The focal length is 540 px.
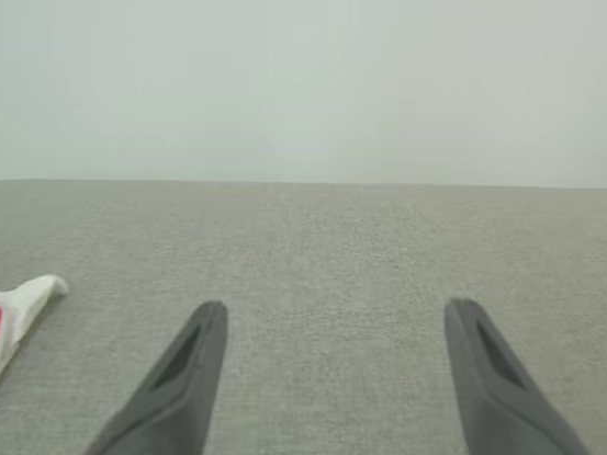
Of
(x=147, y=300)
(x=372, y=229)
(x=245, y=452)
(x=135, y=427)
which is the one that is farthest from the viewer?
(x=372, y=229)

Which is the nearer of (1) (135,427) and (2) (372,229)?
(1) (135,427)

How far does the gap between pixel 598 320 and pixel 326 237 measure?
158 millimetres

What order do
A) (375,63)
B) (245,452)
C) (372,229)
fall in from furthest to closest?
(375,63) > (372,229) > (245,452)

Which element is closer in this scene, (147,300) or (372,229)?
(147,300)

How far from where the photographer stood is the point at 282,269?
294mm

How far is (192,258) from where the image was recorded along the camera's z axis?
305 mm

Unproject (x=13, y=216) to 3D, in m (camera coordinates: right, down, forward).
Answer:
(-0.193, -0.007, 0.364)

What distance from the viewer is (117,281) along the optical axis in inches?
11.18

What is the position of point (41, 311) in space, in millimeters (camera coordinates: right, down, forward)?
(-127, 41, 260)

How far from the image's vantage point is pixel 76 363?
22.7 centimetres

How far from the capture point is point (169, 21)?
54.2cm

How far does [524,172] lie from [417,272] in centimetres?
37.8

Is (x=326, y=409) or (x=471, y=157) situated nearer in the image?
(x=326, y=409)

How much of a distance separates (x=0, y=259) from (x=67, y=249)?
0.04 metres

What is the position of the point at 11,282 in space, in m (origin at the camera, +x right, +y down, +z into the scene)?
(-0.153, 0.029, 0.283)

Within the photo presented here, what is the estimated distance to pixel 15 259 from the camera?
30.6 cm

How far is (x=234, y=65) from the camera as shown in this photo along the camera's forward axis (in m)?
0.56

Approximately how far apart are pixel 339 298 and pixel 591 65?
1.484 feet

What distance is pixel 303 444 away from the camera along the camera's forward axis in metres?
0.19

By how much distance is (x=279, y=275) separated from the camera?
0.942 ft

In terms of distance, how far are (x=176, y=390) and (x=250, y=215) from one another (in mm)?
282

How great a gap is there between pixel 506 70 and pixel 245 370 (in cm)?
46.8
